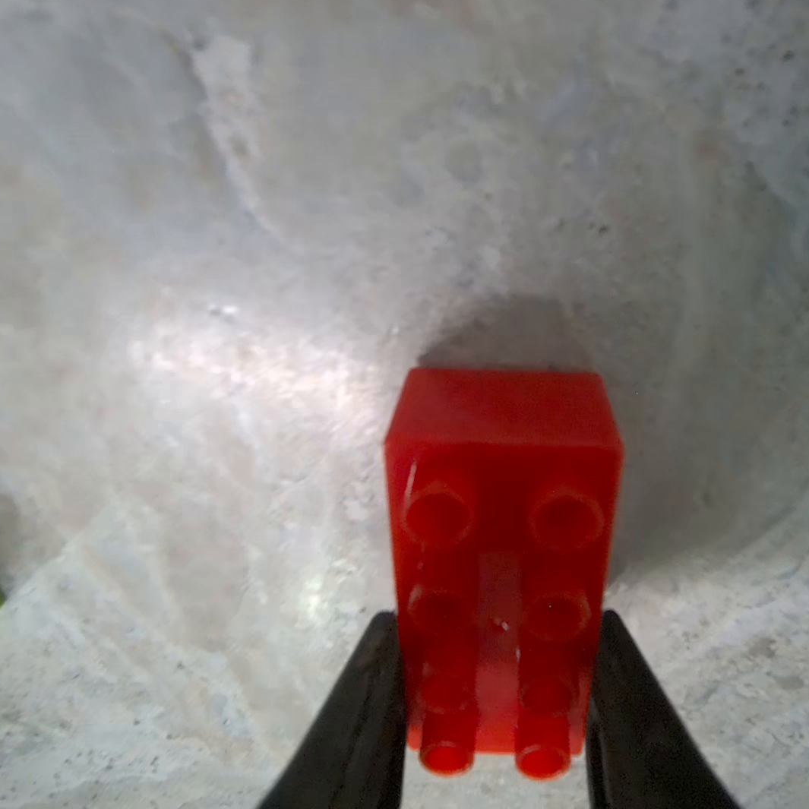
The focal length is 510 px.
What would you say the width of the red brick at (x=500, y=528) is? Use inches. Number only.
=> 1.2
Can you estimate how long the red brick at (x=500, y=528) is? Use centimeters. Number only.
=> 6.4
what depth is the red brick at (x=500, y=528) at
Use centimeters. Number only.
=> 7.2
